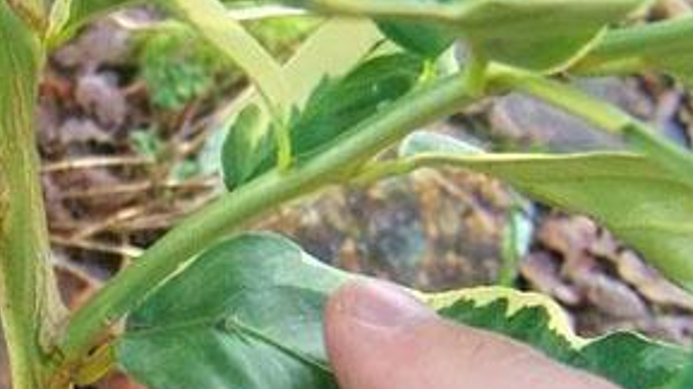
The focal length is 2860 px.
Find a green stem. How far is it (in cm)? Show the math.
Location: (260, 205)
Edges: (58, 344), (471, 80)
Size in the image = √((471 − 58)² + (344 − 80)²) = 490 px
True size ≈ 8.7 cm
Depth = focal length × true size / size in the image = 2860 × 8.7 / 490 = 50.8 cm
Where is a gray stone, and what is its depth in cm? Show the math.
Location: (408, 229)
Edges: (267, 226), (504, 231)
Size in the image = √((504 − 267)² + (231 − 226)²) = 237 px
True size ≈ 9.6 cm
Depth = focal length × true size / size in the image = 2860 × 9.6 / 237 = 115.8 cm
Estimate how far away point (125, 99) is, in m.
1.268
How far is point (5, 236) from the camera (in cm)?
55.3
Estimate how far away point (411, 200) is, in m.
1.164
